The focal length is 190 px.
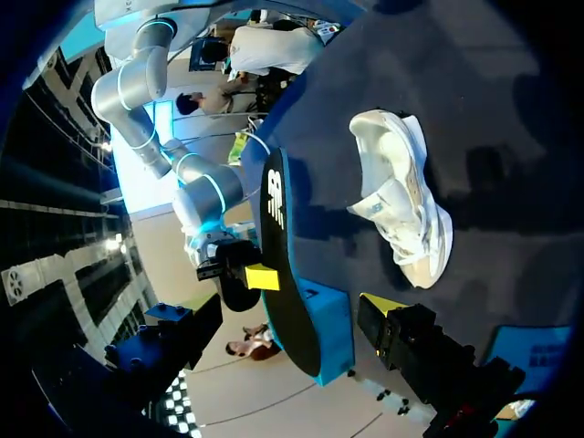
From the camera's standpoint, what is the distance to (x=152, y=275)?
6.314 ft

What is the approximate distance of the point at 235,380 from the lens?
162.7 cm

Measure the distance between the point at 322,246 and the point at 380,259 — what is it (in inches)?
8.11

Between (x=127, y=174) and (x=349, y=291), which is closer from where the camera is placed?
(x=349, y=291)

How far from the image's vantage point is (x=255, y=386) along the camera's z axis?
1.566 m

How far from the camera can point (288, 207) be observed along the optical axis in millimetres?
165

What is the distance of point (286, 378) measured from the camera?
167.6 centimetres

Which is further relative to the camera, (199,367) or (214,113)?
(199,367)

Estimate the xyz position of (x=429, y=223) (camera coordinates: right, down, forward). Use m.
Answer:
(0.182, -0.001, 0.206)

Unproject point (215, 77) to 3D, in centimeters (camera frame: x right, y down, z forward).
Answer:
(-101.2, -198.9, 191.2)

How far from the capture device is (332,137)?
1.380 feet

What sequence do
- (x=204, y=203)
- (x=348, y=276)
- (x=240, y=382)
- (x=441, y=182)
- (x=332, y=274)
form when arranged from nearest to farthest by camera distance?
(x=441, y=182) → (x=204, y=203) → (x=348, y=276) → (x=332, y=274) → (x=240, y=382)

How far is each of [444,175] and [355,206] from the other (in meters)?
0.176

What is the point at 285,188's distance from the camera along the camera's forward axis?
0.164m

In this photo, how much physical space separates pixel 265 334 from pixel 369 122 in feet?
7.695

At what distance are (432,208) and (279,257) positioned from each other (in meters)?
0.211

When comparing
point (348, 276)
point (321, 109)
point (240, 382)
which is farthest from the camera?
point (240, 382)

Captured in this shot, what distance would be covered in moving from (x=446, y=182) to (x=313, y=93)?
39.6 centimetres

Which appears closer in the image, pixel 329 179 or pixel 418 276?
pixel 418 276

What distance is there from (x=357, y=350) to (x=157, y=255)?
7.657 ft

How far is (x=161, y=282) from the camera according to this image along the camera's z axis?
1.999 meters

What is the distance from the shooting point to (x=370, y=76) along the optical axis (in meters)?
0.276

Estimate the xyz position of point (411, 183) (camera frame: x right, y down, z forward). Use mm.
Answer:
(138, -46, 187)
